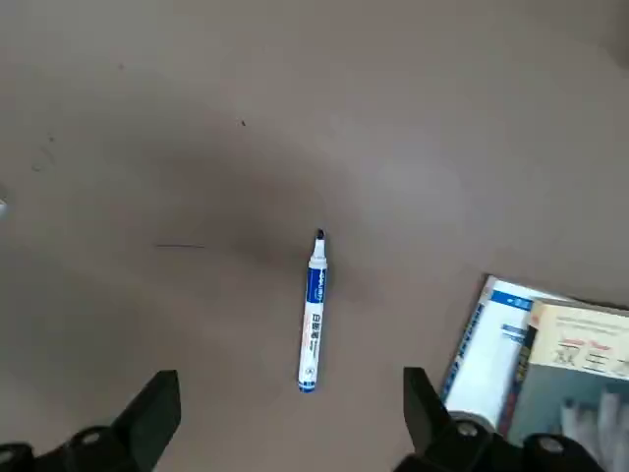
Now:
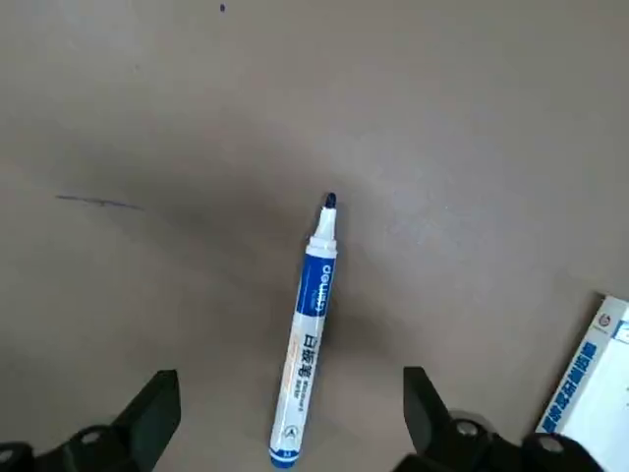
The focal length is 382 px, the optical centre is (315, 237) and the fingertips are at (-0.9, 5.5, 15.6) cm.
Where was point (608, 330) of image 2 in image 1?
[488, 295]
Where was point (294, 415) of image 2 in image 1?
[311, 361]
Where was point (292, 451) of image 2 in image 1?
[311, 382]
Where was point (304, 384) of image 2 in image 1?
[315, 343]
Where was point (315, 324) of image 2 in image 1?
[318, 307]
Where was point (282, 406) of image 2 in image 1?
[303, 356]
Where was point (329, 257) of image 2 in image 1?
[323, 268]
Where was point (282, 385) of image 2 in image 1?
[302, 345]
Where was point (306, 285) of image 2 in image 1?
[310, 285]
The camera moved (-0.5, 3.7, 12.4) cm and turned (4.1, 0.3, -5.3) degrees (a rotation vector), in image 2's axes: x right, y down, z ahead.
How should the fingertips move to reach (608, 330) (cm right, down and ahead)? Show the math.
In image 1: (488, 295)
Lens distortion: small
Without the rotation = (488, 295) rotated by (-4.1, -0.3, 5.3) degrees = (481, 339)
Parallax in x = 481 − 608 = -127 px
Pixels from centre = 481 − 315 = 166 px
Depth = (focal length × move right − pixels from centre × move ahead) / parallax = (382 × (-0.5) − 166 × 12.4) / (-127) = (-191 − 2058.4) / (-127) = -2249.4 / (-127) = 17.7 cm
Right of the camera ≈ 13.7 cm
Down from the camera ≈ 4.4 cm
Offset = (right, down, depth) − fingertips = (13.7, 4.4, 17.7) − (-0.9, 5.5, 15.6) = (14.6, -1.1, 2.1) cm
Between the fingers? no
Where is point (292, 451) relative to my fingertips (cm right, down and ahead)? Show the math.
In image 1: (311, 382)
Lens distortion: small, but the shift is too small to rely on once the turn is undone
Depth by eye ≈ 18.8 cm
Right of the camera = (x − centre x) × depth / focal length = (292 − 315) × 18.8 / 382 = -1.1 cm
Down from the camera = (y − centre y) × depth / focal length = (451 − 237) × 18.8 / 382 = 10.5 cm
Offset = (right, down, depth) − fingertips = (-1.1, 10.5, 18.8) − (-0.9, 5.5, 15.6) = (-0.2, 5.0, 3.2) cm
Between the fingers? no
